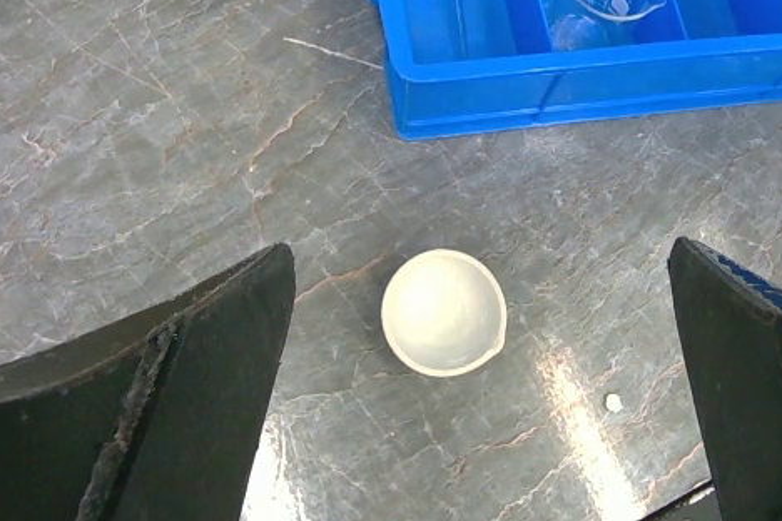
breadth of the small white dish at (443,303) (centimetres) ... 6.4
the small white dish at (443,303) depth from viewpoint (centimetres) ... 34.9
